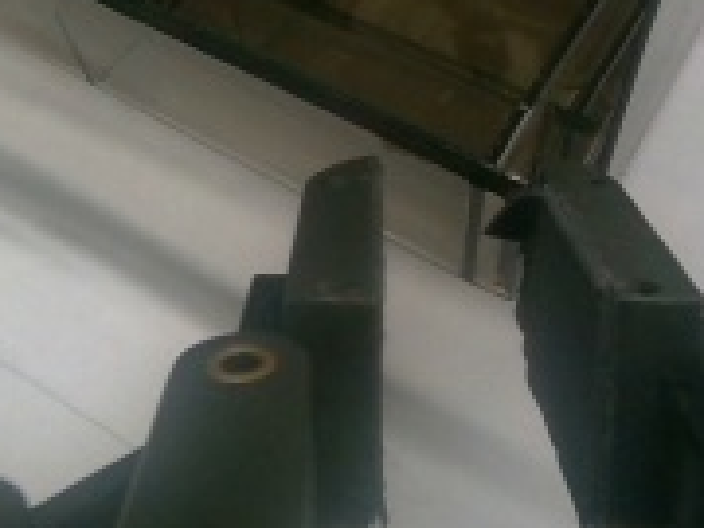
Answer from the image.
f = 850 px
**Need depth of the point at 134,260 from the camera.
(A) 4 inches
(B) 7 inches**
(B)

**Depth reading at the point at 9,451?
(A) 4 inches
(B) 6 inches
(C) 14 inches
(D) 9 inches**
(B)

**Can you tell how far the point at 631,342 is from the camera?
(A) 8 inches
(B) 5 inches
(C) 3 inches
(D) 2 inches**
(C)

**Can you tell how far the point at 29,459 is from the camera?
(A) 3 inches
(B) 6 inches
(C) 12 inches**
(B)

**What's the camera depth reading for the point at 142,412?
(A) 4 inches
(B) 6 inches
(C) 2 inches**
(B)

